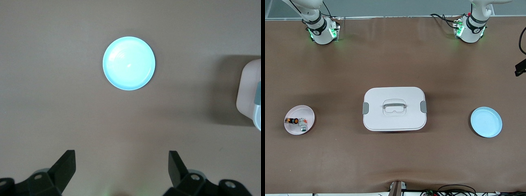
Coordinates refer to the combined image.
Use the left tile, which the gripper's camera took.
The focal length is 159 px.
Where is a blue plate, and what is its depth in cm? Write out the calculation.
Pixel: (129, 63)
Edges: (128, 36), (128, 90)
Size in pixels = 90 − 36 = 54 px
True size ≈ 18.6 cm
Distance from the camera = focal length × true size ÷ size in pixels = 159 × 18.6 ÷ 54 = 54.8 cm
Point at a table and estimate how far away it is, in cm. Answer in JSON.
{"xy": [121, 163], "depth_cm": 66.0}
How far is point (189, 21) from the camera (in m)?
0.532
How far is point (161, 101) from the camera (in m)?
0.595
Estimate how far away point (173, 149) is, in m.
0.632
